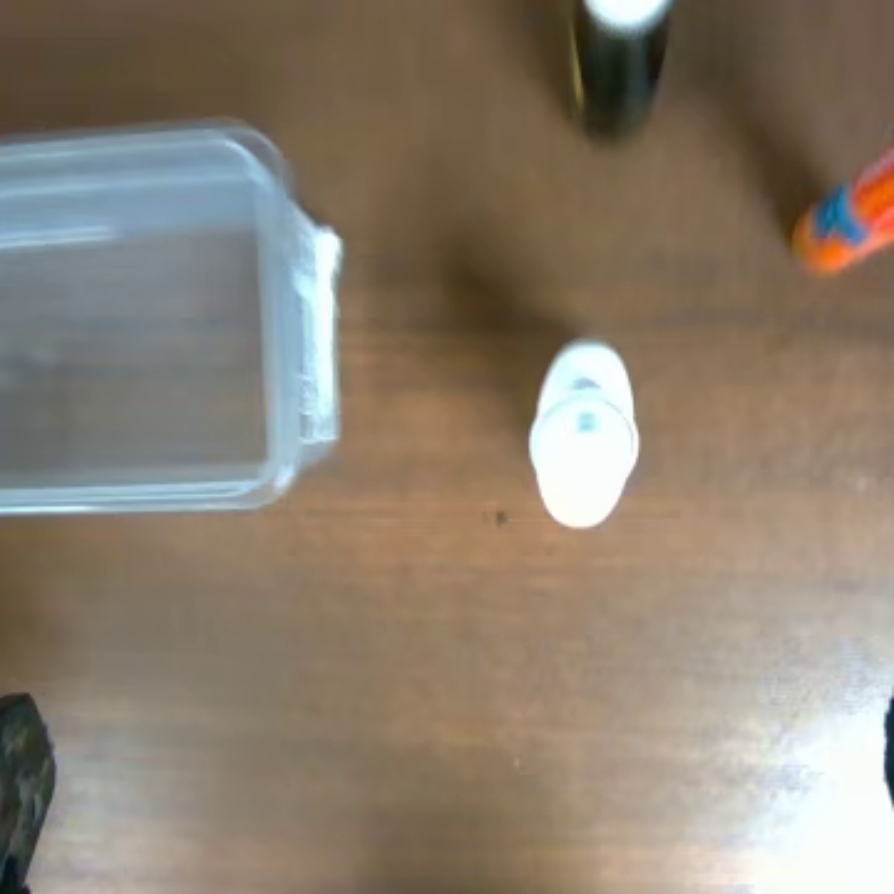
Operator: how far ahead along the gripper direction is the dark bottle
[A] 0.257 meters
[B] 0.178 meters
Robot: A
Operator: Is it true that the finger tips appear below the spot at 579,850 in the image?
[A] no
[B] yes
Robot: A
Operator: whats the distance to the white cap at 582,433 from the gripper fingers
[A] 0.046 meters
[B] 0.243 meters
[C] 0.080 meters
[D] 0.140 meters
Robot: D
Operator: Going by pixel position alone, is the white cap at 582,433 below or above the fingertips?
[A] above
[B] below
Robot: A
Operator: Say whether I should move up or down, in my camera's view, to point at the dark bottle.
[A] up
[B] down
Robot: A
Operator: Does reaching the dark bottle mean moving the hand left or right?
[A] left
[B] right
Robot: B
